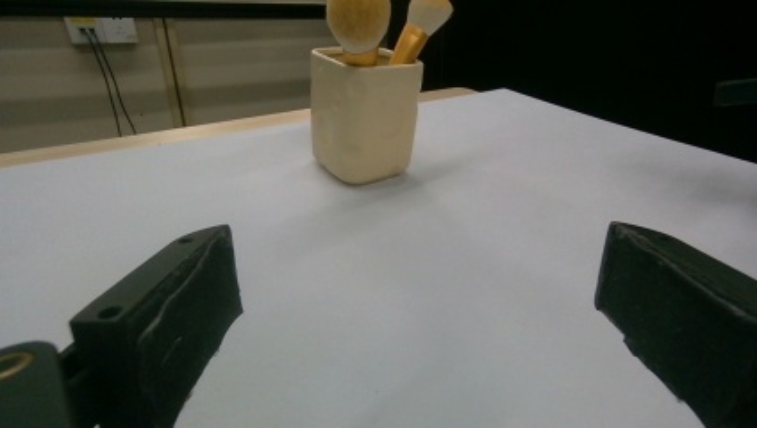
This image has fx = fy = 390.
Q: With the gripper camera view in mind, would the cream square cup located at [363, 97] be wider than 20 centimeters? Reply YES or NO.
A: NO
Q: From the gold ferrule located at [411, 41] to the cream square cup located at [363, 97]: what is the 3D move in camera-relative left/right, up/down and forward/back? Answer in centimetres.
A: 4.0 left, then 5.1 down, then 1.3 back
